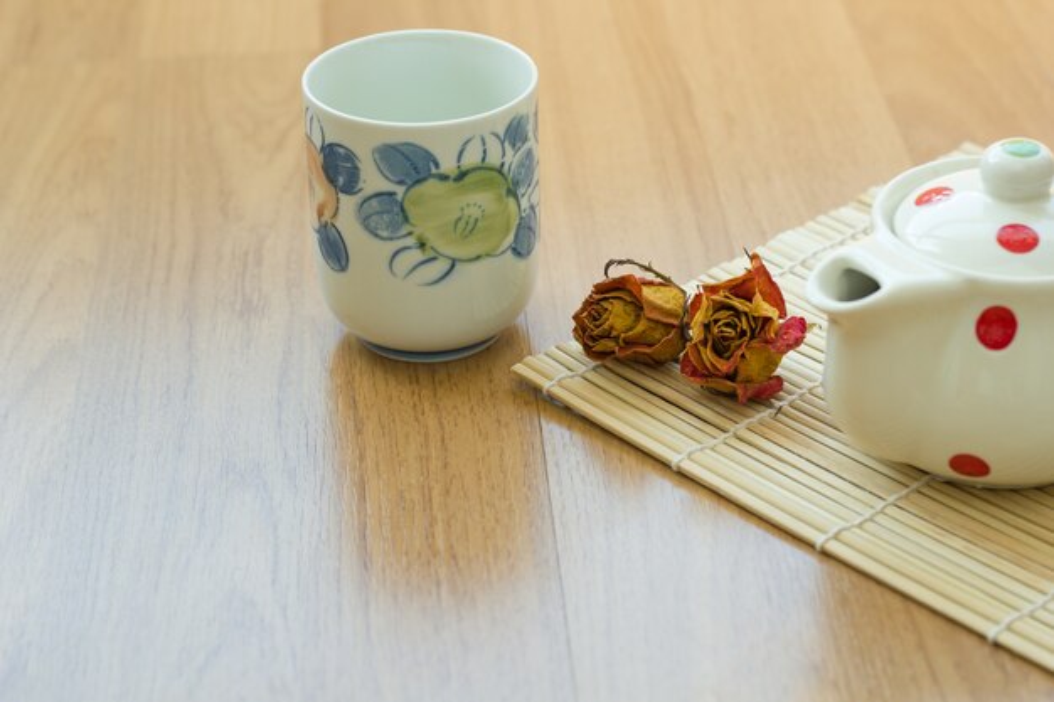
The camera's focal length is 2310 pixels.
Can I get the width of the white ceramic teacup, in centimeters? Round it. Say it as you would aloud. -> seven centimetres
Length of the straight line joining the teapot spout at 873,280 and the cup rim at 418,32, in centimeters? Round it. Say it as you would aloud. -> eighteen centimetres
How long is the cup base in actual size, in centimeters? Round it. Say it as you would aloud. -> four centimetres
